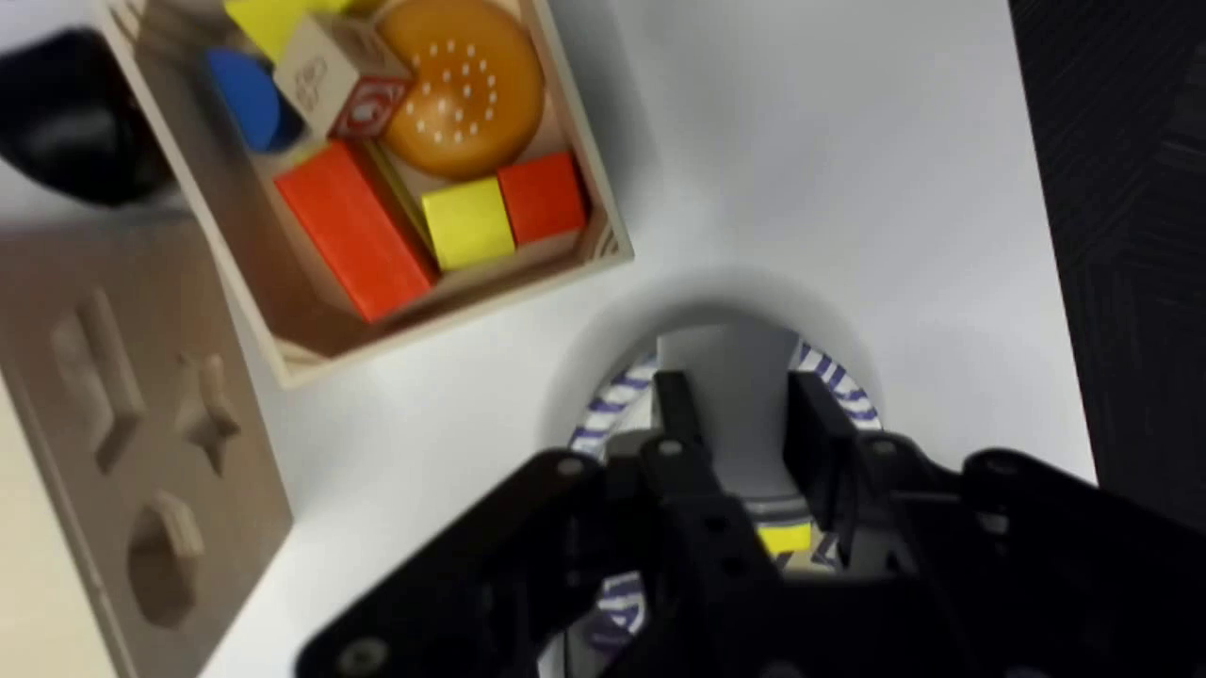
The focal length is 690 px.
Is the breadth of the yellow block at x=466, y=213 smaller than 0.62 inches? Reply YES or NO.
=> NO
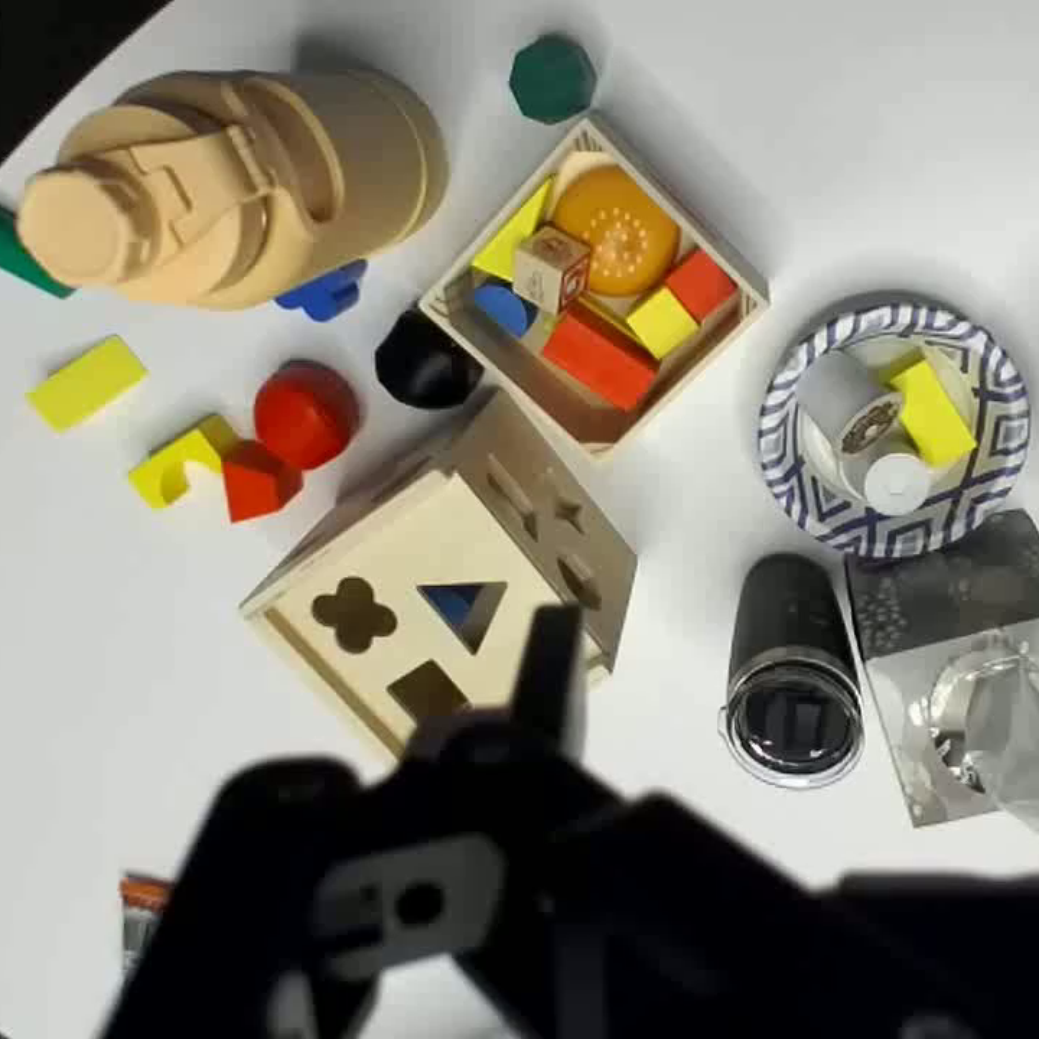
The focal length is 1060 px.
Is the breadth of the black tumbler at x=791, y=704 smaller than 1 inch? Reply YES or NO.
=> NO
